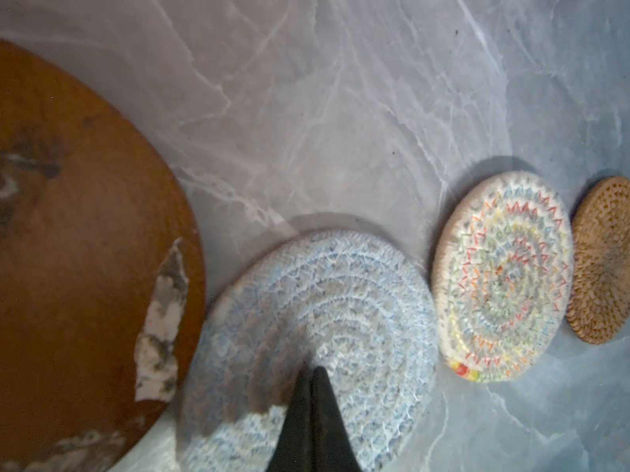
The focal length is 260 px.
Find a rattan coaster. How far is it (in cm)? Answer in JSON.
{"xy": [610, 223], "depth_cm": 17.5}
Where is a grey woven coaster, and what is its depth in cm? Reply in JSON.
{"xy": [331, 305], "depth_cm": 9.8}
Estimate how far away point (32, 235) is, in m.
0.060
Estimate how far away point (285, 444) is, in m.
0.062
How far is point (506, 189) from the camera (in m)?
0.132
